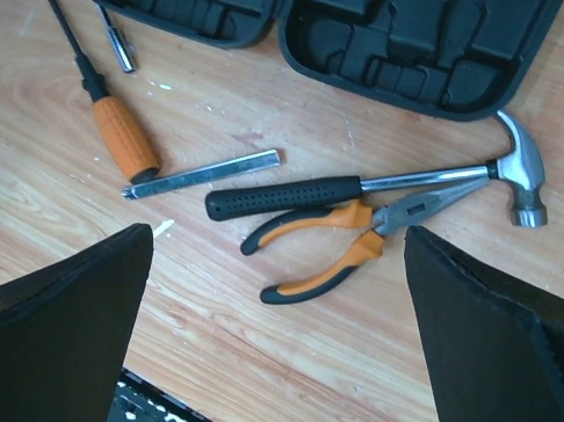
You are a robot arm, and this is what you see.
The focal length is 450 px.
Query: If a printed copy of the photo were rotated by 180 degrees twice, where would the black tool case near (419, 7) be, left or right?
Result: right
Query: To move the black tool case near (419, 7) farther from the frame's centre, would a left or right pan of the camera help?
Result: left
